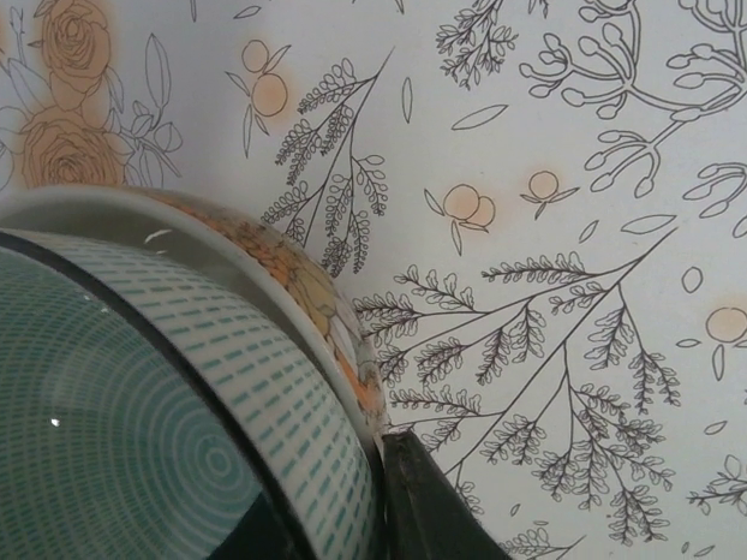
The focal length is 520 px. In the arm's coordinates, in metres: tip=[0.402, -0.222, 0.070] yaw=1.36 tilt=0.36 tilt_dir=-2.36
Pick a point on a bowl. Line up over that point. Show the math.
Bowl: pixel (88, 412)
Going straight down, the gripper lands at: (418, 343)
Offset right in the picture: about -0.073 m
Offset up in the picture: about -0.007 m
Picture right, in the arm's axes = (cos(yaw), sin(yaw)) = (cos(1.36), sin(1.36)) = (0.209, 0.978)
Picture up, in the arm's axes = (-sin(yaw), cos(yaw)) = (-0.978, 0.209)
Move = offset right * picture right + offset up * picture up = -0.073 * (0.209, 0.978) + (-0.007) * (-0.978, 0.209) = (-0.008, -0.073) m
New position = tip + move = (0.402, -0.222) + (-0.008, -0.073) = (0.394, -0.295) m
Length of the move = sqrt((-0.008)^2 + (-0.073)^2) = 0.073 m
Lined up before the move (within 0.02 m)? 0.073 >= 0.02, so no
